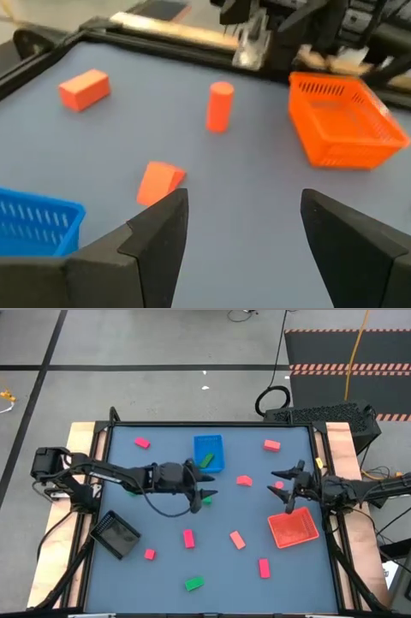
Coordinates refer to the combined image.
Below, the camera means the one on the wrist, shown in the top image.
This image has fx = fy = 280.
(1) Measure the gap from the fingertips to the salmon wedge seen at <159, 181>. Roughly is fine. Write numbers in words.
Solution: eighteen centimetres
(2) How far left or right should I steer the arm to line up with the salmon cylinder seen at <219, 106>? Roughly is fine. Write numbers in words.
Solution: left by one centimetre
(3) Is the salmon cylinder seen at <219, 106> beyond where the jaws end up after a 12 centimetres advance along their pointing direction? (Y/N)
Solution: Y
